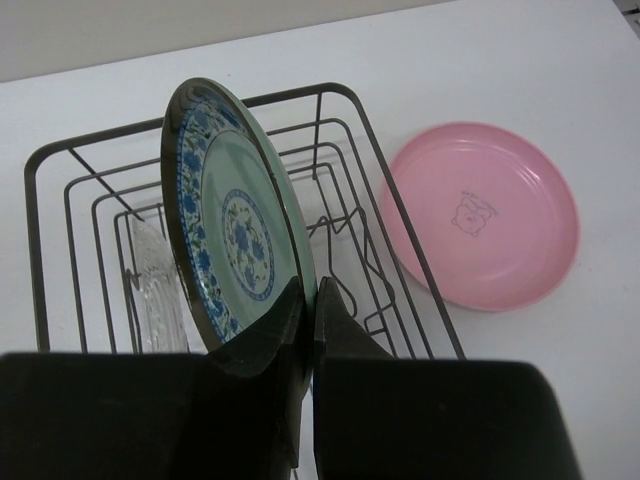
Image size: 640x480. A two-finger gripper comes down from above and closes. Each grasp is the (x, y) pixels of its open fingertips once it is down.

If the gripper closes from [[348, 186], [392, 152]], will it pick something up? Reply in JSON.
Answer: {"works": true}

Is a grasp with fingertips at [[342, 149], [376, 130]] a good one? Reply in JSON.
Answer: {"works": true}

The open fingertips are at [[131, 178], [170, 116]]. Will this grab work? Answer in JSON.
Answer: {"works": true}

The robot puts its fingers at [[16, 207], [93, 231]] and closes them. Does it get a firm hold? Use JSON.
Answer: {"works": true}

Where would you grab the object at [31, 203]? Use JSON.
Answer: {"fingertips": [[23, 204], [83, 220]]}

